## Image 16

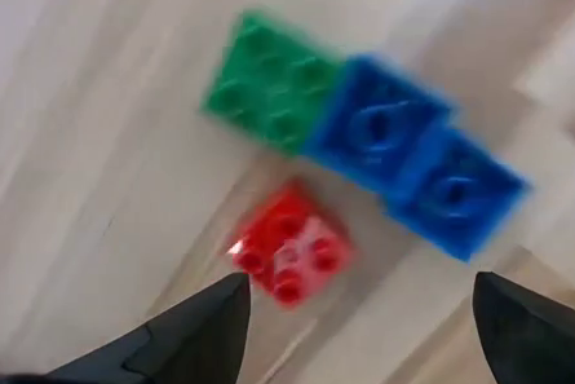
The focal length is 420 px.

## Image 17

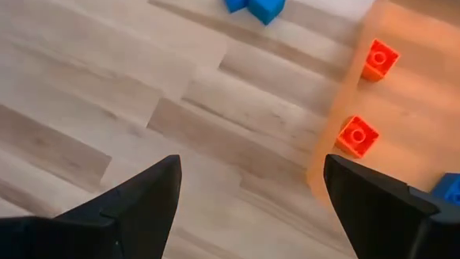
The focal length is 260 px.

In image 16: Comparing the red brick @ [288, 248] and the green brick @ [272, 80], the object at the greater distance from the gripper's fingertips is the green brick.
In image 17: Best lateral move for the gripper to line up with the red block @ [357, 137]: right.
